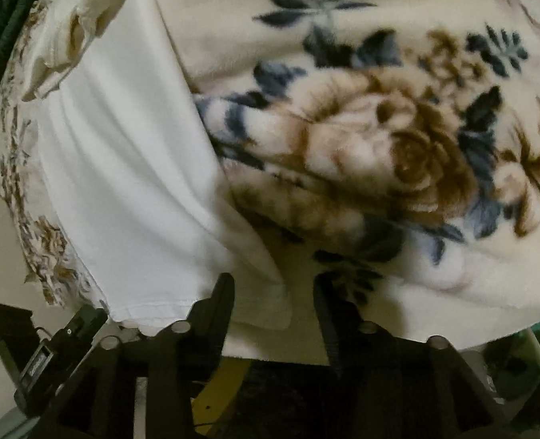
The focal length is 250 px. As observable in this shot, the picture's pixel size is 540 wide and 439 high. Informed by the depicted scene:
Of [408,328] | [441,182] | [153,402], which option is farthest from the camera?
[408,328]

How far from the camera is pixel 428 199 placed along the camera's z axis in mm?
91

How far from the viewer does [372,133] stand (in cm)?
9.6

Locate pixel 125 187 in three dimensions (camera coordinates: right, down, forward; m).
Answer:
(-0.102, -0.022, 0.151)

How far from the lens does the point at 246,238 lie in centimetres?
13.0

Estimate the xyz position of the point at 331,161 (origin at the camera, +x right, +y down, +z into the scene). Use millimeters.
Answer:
(26, -25, 100)

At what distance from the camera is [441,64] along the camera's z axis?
7.7 cm

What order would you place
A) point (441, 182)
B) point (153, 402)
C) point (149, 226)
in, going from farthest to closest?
point (149, 226) > point (441, 182) > point (153, 402)

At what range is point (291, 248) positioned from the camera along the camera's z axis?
0.134 meters

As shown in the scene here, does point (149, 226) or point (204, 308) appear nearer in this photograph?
point (204, 308)

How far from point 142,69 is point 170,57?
22mm

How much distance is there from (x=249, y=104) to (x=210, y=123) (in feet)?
0.078

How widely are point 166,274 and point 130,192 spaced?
6.6 cm

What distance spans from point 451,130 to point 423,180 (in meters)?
0.031

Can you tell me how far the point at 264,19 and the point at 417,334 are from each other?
19.1cm

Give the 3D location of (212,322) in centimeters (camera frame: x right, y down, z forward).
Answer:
(-2.1, 3.8, 8.4)

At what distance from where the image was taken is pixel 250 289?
142 mm

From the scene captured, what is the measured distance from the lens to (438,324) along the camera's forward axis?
0.109 m

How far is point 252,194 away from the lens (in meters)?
0.120

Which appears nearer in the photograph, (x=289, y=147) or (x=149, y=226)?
(x=289, y=147)

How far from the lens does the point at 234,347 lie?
17.4cm

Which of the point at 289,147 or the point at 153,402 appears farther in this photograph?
the point at 289,147

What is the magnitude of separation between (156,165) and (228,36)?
8.4cm
